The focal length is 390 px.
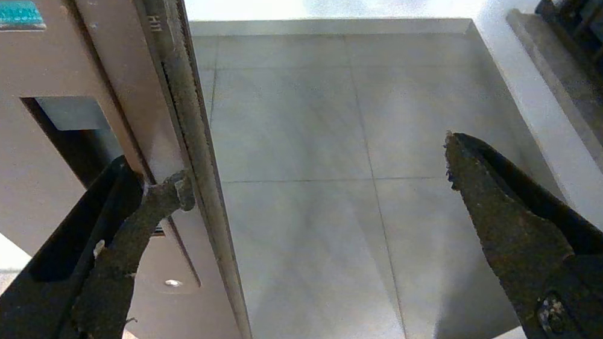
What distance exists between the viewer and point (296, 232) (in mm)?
1229

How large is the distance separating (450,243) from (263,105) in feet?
2.633

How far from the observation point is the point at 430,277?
118.6 cm

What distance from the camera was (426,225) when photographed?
127.0 centimetres

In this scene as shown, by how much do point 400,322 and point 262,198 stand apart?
1.802 ft

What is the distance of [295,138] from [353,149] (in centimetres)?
21.1

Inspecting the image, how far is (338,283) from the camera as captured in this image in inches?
45.72

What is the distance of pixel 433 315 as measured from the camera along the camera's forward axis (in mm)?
1132

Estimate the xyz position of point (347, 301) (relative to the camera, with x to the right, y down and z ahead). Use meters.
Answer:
(0.130, 0.381, 1.138)

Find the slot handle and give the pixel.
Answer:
[67, 126]

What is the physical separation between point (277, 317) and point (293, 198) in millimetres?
372

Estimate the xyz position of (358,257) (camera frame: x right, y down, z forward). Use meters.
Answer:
(0.170, 0.268, 1.202)

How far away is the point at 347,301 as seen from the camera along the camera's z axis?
3.732 feet

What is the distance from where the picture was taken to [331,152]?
1.382 meters

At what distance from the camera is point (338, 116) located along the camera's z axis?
1462mm
